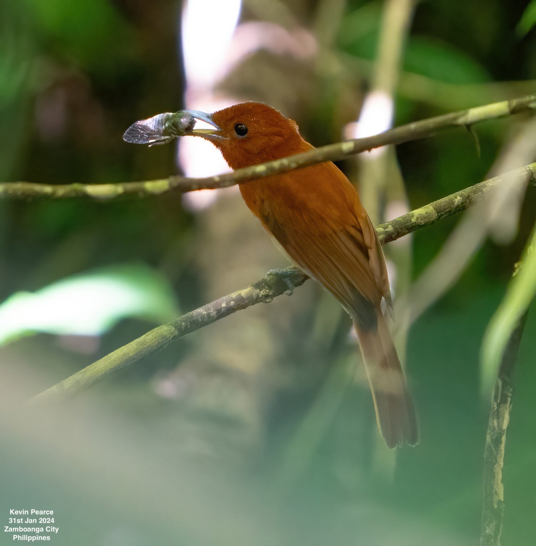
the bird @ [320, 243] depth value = 38.6cm
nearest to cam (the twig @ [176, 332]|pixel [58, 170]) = The twig @ [176, 332]
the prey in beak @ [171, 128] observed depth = 36.9cm
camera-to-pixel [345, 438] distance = 39.2cm
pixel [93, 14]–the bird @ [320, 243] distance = 17.8cm
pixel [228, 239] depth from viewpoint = 45.3cm
